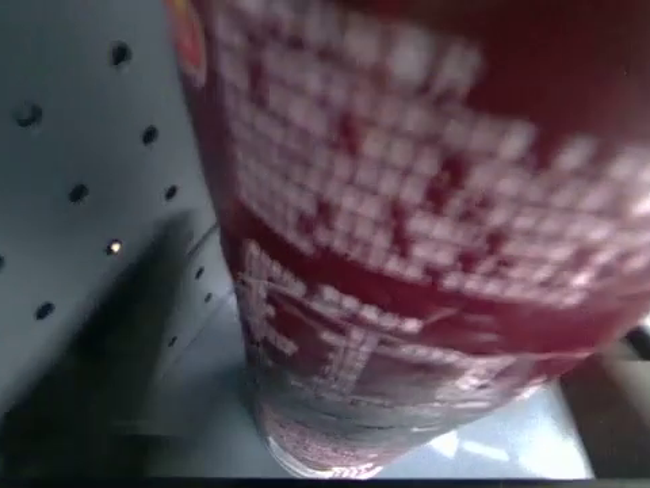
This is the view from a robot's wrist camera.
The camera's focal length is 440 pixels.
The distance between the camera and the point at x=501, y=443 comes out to 18.9 cm.
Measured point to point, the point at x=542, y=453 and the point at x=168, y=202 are 18.3 cm apart.
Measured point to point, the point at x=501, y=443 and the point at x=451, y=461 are 2.5 cm apart.
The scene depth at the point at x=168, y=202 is 15.5 cm.
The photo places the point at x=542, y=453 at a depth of 18.9 cm.
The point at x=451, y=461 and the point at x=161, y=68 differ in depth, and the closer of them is the point at x=161, y=68.
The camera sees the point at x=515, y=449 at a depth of 18.9 cm.
